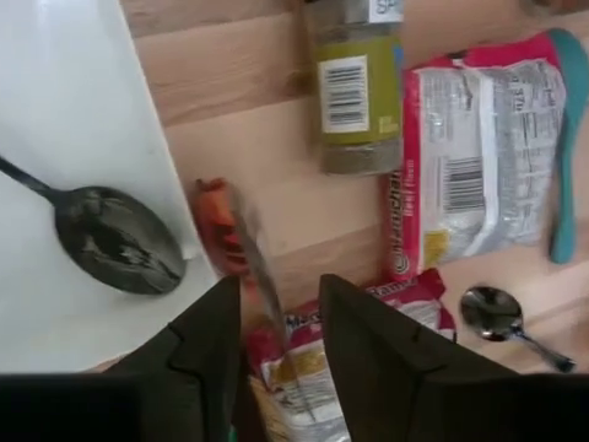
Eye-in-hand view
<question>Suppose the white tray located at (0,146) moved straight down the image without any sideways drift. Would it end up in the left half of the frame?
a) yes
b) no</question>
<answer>a)</answer>
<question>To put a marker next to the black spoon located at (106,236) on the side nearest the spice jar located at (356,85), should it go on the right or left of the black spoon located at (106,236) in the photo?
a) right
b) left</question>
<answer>a)</answer>
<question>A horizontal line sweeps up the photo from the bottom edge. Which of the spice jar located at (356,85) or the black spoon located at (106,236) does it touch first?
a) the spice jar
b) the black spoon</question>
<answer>b)</answer>
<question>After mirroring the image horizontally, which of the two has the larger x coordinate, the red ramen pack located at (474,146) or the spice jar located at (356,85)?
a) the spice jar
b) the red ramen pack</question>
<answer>a)</answer>
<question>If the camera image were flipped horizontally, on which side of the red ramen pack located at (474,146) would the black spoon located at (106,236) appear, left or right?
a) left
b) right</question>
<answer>b)</answer>
